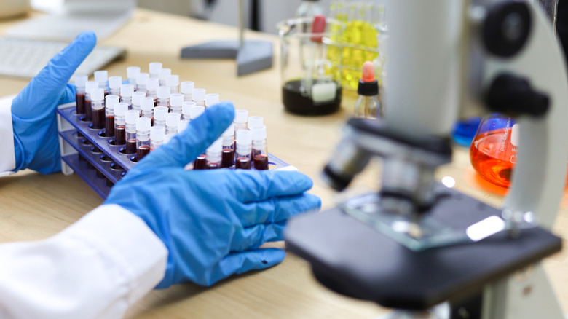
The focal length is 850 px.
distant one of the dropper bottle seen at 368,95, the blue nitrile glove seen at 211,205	the dropper bottle
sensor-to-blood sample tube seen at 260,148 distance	80.7 centimeters
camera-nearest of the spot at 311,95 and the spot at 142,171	the spot at 142,171
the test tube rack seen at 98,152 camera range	87.5 centimeters
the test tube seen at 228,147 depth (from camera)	80.7 centimeters
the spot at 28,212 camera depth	85.7 centimeters
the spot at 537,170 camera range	64.3 centimeters
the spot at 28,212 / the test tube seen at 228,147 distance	22.1 centimeters
